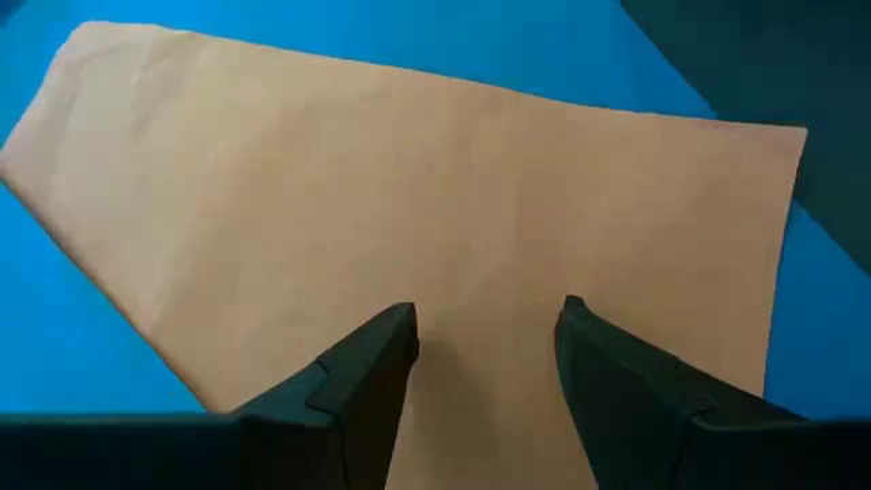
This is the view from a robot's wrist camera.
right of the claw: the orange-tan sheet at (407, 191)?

nope

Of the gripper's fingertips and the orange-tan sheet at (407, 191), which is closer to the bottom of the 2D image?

The gripper's fingertips are closer to the bottom edge than the orange-tan sheet at (407, 191).

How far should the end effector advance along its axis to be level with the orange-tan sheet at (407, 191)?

Around 0.032 metres forward.

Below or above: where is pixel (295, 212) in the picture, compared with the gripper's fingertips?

Pixel (295, 212) appears above the gripper's fingertips in the picture.

